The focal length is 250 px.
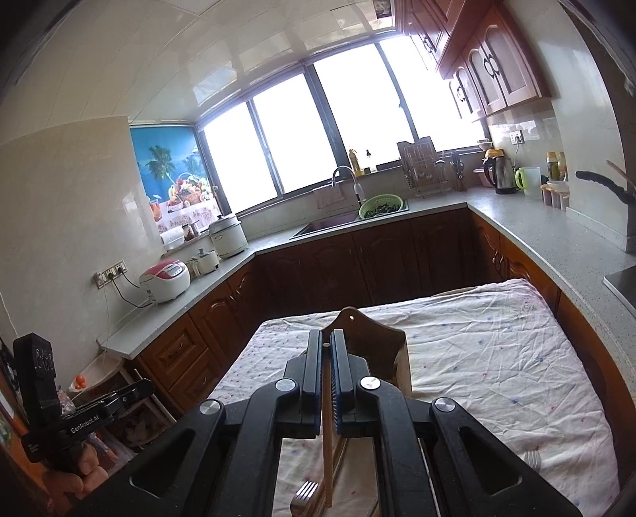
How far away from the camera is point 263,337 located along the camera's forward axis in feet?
2.247

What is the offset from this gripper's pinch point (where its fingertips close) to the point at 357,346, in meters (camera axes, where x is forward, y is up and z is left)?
(0.209, -0.068, -0.049)

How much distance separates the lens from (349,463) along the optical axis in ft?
0.903

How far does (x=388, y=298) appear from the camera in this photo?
5.102 ft

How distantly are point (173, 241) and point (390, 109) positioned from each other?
6.731 feet

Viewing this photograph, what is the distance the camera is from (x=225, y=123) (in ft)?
6.751

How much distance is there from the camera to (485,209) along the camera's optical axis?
3.059 feet

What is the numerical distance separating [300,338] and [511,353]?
50.1 centimetres

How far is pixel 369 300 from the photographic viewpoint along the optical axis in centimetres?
160.0

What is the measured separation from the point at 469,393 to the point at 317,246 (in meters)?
1.309

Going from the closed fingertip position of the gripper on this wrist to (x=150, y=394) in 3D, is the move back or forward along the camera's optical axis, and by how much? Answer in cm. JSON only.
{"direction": "forward", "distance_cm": 5.3}

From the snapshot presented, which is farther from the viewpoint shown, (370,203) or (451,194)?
(370,203)

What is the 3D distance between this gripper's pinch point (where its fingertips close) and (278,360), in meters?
0.483

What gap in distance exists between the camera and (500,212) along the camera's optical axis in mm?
832

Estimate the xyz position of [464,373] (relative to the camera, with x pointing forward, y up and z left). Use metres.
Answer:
(0.346, -0.173, -0.244)

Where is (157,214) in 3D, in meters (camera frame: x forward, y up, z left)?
(1.634, 0.484, 1.357)

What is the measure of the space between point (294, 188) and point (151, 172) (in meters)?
1.348

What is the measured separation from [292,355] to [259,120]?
89.06 inches

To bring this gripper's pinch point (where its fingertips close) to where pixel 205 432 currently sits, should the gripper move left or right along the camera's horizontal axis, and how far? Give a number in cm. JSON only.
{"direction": "left", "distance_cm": 3.3}

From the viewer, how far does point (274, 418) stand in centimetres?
6.1

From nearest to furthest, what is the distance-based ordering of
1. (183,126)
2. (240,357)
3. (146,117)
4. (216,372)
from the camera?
(240,357), (216,372), (146,117), (183,126)

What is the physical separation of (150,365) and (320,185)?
185.9 centimetres

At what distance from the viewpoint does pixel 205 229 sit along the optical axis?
6.961 ft

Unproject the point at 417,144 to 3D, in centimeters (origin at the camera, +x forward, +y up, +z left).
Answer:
(147.9, 91.8, -67.2)

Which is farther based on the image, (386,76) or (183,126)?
(183,126)

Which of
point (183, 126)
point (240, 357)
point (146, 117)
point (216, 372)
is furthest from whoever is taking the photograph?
point (183, 126)

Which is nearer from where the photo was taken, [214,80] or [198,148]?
[214,80]
